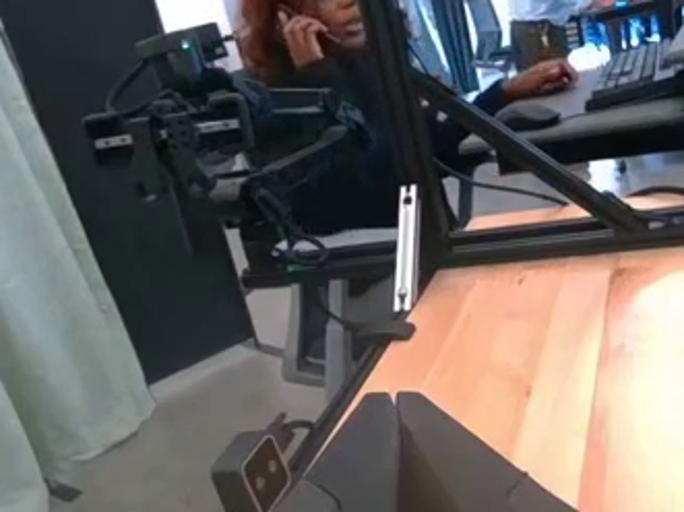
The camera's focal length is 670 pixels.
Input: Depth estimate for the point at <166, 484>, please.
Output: About 2.24 meters.
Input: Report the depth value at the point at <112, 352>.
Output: About 2.56 meters.
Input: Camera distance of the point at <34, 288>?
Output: About 2.27 meters.
